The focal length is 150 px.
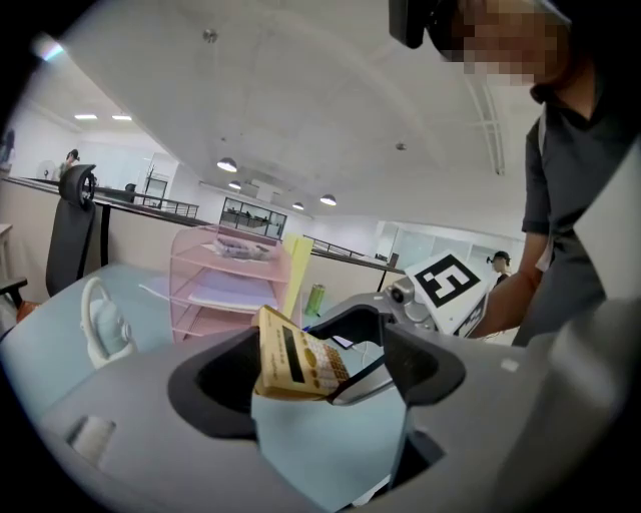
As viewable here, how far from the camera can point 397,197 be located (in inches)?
148.81

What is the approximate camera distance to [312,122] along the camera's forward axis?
8.586 ft

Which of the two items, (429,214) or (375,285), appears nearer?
(375,285)

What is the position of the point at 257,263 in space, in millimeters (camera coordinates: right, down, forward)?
(-159, 19, 355)

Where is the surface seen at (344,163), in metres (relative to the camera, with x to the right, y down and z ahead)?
(0.611, -2.621, 3.911)

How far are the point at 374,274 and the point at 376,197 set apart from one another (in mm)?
3887

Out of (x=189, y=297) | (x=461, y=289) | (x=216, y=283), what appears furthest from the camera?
(x=216, y=283)

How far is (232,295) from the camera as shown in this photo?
0.305 metres

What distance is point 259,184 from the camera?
220.30 inches

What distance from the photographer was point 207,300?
25.3 centimetres

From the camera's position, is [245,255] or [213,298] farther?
[245,255]

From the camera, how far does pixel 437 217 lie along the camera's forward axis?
9.727 feet

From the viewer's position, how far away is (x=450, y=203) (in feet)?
8.830

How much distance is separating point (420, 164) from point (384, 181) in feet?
3.903

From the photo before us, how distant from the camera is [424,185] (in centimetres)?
313.5

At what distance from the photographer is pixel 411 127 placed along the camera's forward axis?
6.840ft

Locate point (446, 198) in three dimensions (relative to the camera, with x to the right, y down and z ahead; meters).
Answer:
(2.803, -1.286, 2.751)

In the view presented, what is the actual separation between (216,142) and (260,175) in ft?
7.047

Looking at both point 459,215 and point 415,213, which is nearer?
point 459,215

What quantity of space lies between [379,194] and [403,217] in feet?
3.555

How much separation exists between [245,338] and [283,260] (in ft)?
0.953

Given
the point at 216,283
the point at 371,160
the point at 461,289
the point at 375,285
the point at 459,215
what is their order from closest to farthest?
the point at 461,289 < the point at 216,283 < the point at 375,285 < the point at 459,215 < the point at 371,160

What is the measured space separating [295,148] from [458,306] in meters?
4.696
